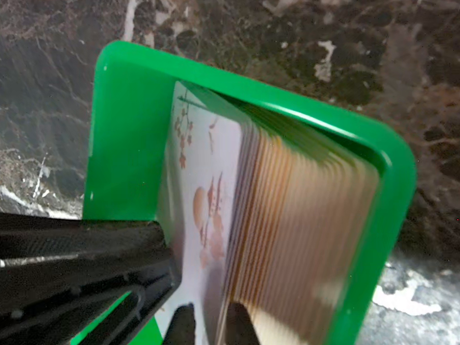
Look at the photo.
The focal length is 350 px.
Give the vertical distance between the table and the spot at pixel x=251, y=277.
Its height is 1.4 inches.
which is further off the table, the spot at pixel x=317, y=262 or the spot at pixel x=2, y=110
It's the spot at pixel x=317, y=262.
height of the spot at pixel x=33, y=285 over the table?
It's 2.9 inches up.
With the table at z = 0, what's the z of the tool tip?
I'd estimate 2.0 inches.
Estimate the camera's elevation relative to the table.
It's 4.8 inches up.
